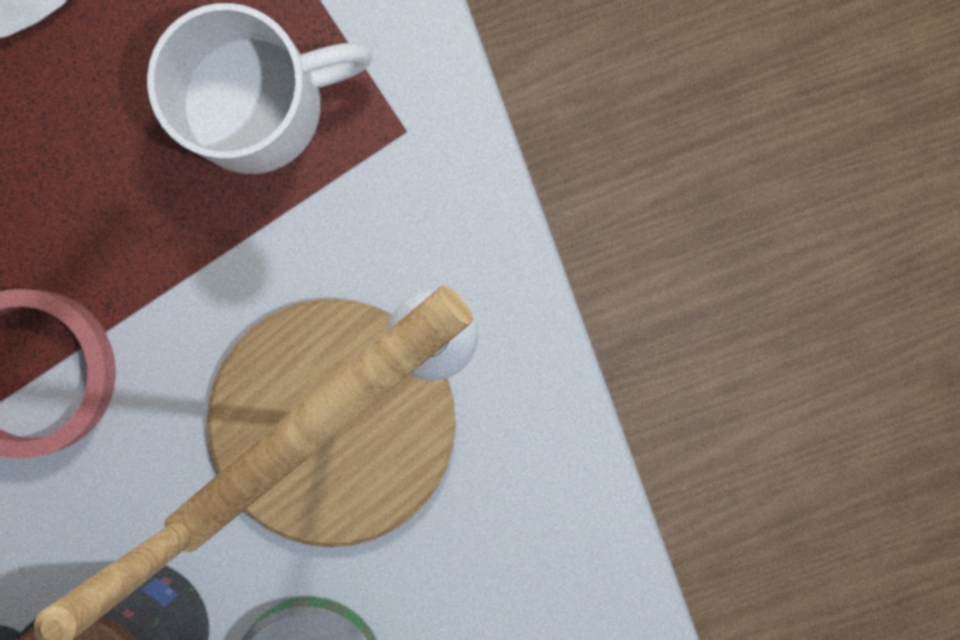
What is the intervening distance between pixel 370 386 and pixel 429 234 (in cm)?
43.7

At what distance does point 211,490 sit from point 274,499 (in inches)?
15.89

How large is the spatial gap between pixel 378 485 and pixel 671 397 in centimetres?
68.4

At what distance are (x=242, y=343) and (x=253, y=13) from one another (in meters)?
0.186

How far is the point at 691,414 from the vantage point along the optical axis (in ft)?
4.614

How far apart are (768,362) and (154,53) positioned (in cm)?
86.3

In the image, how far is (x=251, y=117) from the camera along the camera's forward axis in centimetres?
78.1

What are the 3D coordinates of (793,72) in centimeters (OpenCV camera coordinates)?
(32.4, -25.5, 140.4)

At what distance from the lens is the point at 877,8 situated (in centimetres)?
140.4

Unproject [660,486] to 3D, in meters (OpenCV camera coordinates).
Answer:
(0.187, 0.172, 1.407)

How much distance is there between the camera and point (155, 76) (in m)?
0.707

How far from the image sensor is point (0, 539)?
2.580 ft

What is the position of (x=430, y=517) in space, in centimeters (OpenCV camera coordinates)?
(-2.9, 11.4, 78.6)

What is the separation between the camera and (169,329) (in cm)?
78.6

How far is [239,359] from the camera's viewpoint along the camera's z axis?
2.532 ft

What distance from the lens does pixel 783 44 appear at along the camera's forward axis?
4.607 ft

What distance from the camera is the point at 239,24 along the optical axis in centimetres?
73.9

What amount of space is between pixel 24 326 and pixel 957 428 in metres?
0.985
